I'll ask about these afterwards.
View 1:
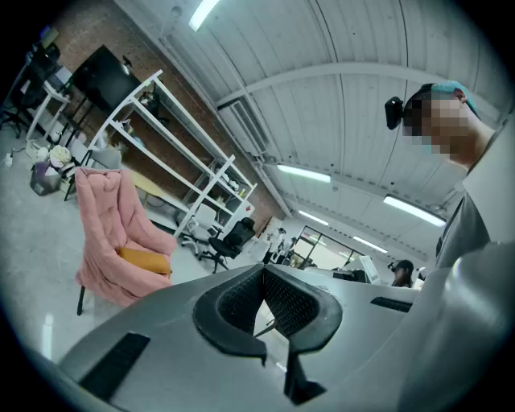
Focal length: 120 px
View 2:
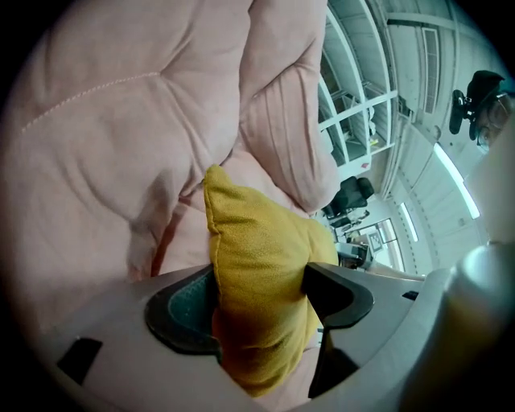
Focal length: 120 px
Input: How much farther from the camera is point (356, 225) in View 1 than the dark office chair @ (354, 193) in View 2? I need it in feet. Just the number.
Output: 5.1
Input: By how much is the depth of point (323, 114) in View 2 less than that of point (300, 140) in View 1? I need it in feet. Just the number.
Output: 1.9
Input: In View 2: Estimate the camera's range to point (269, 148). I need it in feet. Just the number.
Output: 0.7
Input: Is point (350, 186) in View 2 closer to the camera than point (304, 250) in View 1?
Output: Yes.
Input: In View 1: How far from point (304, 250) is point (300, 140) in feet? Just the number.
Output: 15.9
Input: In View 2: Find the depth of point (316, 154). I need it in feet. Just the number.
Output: 0.7
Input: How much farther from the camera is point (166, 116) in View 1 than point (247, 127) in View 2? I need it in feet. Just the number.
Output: 4.7
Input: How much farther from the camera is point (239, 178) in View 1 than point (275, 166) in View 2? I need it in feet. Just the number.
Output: 9.2
